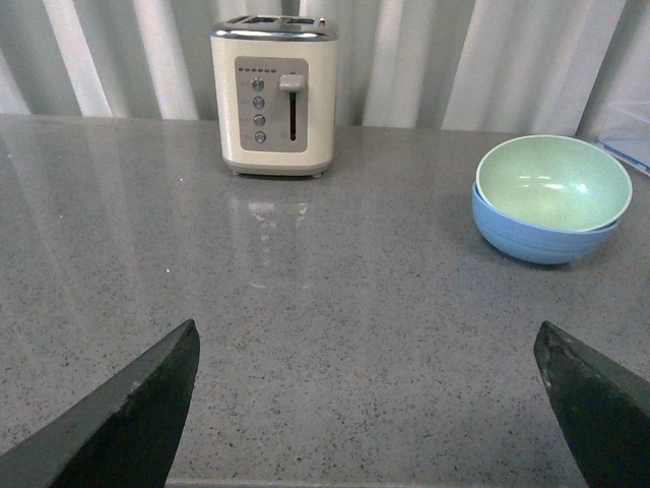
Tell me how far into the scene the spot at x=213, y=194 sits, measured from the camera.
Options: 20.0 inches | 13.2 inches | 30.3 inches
20.0 inches
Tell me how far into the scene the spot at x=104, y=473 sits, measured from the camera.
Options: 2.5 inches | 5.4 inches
2.5 inches
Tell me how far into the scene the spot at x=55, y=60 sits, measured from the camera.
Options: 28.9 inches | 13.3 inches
28.9 inches
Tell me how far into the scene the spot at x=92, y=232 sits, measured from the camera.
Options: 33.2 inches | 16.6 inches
16.6 inches
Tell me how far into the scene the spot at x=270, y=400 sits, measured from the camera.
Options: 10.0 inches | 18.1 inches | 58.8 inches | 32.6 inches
10.0 inches
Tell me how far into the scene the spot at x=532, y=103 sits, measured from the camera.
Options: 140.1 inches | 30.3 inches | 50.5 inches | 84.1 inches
30.3 inches
